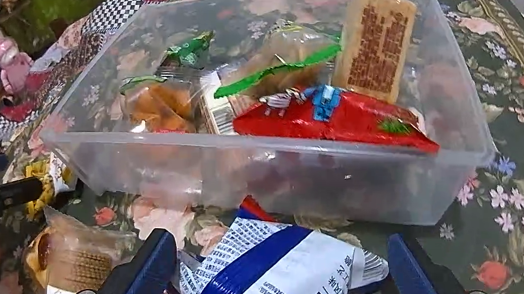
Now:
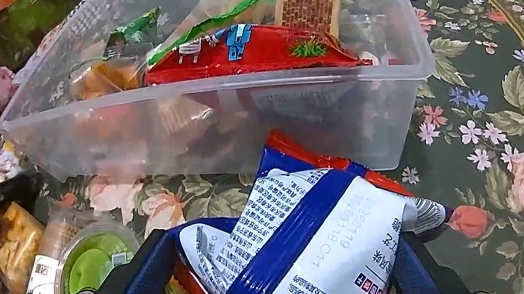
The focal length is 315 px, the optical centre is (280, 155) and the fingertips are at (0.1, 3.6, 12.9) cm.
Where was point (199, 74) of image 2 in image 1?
[287, 131]
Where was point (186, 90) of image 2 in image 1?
[276, 146]
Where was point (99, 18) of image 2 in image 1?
[144, 30]
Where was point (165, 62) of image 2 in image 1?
[252, 112]
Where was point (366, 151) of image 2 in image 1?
[411, 206]
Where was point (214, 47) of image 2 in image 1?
[301, 104]
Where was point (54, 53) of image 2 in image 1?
[100, 63]
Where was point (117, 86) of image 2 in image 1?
[172, 109]
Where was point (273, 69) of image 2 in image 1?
[363, 140]
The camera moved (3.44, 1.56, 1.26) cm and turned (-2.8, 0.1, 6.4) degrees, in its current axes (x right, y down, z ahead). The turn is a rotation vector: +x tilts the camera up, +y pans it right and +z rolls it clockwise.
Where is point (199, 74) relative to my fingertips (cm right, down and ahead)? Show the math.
In image 1: (287, 131)
Lens distortion: small
With the camera's turn undone = (287, 131) rotated by (2.8, -0.1, -6.4) degrees = (283, 115)
Disparity in x = 283 - 199 = 84 px
Pixels from centre = 283 - 280 = 3 px
Depth = (focal length * move right - pixels from centre * move ahead) / disparity = (315 * 3.44 - 3 * 1.26) / 84 = (1083.6 - 3.78) / 84 = 1079.82 / 84 = 12.9 cm
Right of the camera: about -3.5 cm
Down from the camera: about -3.5 cm
From the fingertips = (right, down, depth) - fingertips = (-3.5, -3.5, 12.9) - (0.1, 3.6, 12.9) = (-3.6, -7.1, 0.0) cm
If I closed now, would that point be between the fingertips? no
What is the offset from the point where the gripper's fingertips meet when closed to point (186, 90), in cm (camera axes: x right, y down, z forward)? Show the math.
In image 1: (276, 146)
Lens distortion: small
With the camera's turn undone = (276, 146) rotated by (2.8, -0.1, -6.4) degrees = (274, 131)
Disparity in x = 274 - 186 = 88 px
Pixels from centre = 274 - 280 = -6 px
Depth = (focal length * move right - pixels from centre * move ahead) / disparity = (315 * 3.44 - (-6) * 1.26) / 88 = (1083.6 - (-7.56)) / 88 = 1091.16 / 88 = 12.4 cm
Right of the camera: about -3.9 cm
Down from the camera: about -2.7 cm
From the fingertips = (right, down, depth) - fingertips = (-3.9, -2.7, 12.4) - (0.1, 3.6, 12.9) = (-4.0, -6.3, -0.5) cm
If I closed now, would that point be between the fingertips? no
